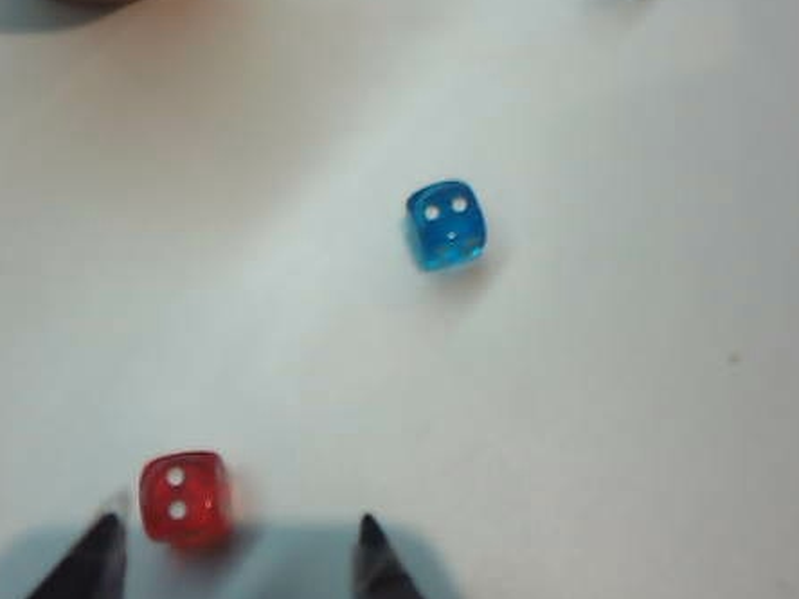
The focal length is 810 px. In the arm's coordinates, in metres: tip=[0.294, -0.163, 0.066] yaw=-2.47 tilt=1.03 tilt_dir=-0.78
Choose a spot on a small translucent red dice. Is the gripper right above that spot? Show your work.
Small translucent red dice: at (182, 486)
Where the gripper would land: (296, 580)
Gap right in the picture: about -0.014 m
Gap up in the picture: about 0.011 m
Picture right, in the arm's axes = (cos(yaw), sin(yaw)) = (cos(-2.47), sin(-2.47)) = (-0.783, -0.622)
Picture up, in the arm's axes = (-sin(yaw), cos(yaw)) = (0.622, -0.783)
Move = gap right * picture right + gap up * picture up = -0.014 * (-0.783, -0.622) + 0.011 * (0.622, -0.783) = (0.018, 0.000) m
Goal = tip + move = (0.294, -0.163) + (0.018, 0.000) = (0.312, -0.163) m
Length of the move = sqrt(0.018^2 + 0.000^2) = 0.018 m
Lined up (within 0.02 m)? 0.018 < 0.02, so yes
